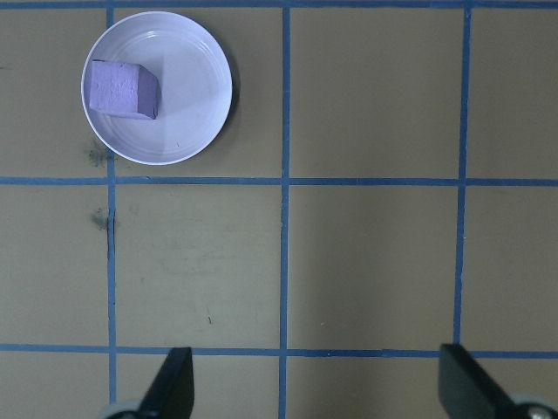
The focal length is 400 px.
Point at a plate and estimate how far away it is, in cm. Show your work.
Pixel: (167, 43)
Opposite edges: (81, 88), (231, 88)
Span in pixels = 231 - 81 = 150 px
Physical span ≈ 19.7 cm
Depth = focal length · physical span / span in pixels = 400 · 19.7 / 150 = 52.5 cm
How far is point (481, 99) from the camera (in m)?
0.54
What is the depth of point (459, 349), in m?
0.14
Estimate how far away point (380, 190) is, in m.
0.55
